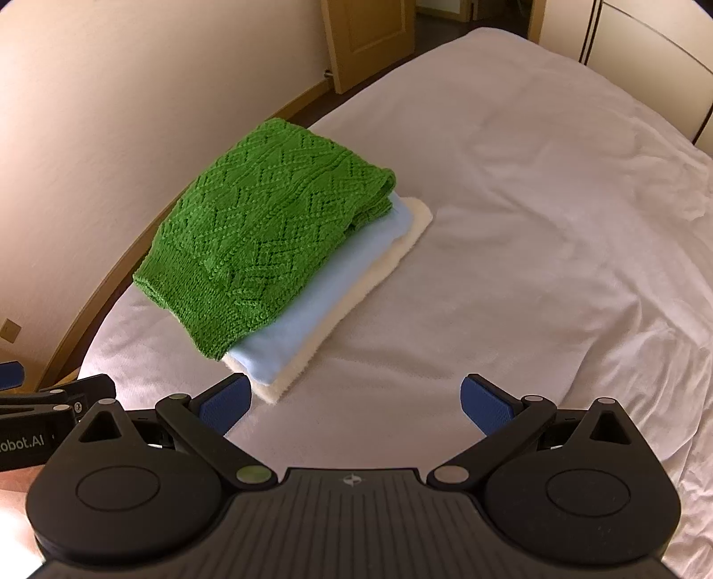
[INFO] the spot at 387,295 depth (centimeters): 41.4
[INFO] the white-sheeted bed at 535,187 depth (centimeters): 42.2
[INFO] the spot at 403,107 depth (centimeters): 53.0
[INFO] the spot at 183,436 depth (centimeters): 6.8
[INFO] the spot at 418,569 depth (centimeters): 3.6
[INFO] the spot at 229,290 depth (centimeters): 29.3
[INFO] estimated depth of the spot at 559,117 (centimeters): 52.0
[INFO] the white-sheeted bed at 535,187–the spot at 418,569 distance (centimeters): 50.9
